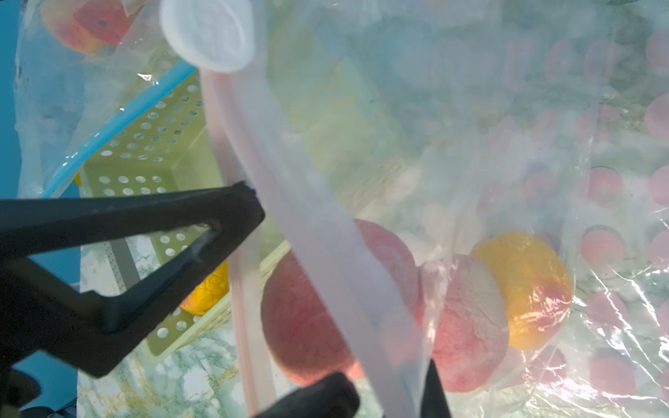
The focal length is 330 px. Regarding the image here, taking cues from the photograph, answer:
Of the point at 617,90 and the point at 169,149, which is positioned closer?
the point at 617,90

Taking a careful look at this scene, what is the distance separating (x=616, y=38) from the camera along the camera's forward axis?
0.18 meters

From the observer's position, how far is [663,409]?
178mm

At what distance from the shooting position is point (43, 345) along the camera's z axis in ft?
0.41

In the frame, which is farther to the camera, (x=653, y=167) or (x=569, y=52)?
(x=569, y=52)

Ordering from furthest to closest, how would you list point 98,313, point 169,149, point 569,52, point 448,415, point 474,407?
1. point 169,149
2. point 474,407
3. point 569,52
4. point 98,313
5. point 448,415

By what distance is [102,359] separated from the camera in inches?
5.29

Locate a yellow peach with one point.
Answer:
[525,290]

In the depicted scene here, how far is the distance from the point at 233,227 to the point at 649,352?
10.15 inches

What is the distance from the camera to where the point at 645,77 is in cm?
17.6

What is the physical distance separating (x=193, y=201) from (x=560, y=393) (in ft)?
0.84

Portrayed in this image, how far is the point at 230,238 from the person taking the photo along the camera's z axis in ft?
0.43

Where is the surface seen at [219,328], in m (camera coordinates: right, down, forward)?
(-0.118, 0.120, 0.398)

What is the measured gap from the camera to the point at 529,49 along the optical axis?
215 mm

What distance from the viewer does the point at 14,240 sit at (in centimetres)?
10.5

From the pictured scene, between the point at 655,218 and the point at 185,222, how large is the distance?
0.26 metres

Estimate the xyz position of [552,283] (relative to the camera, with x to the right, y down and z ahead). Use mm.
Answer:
(128, 42, 175)

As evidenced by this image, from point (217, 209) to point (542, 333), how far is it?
0.18 metres
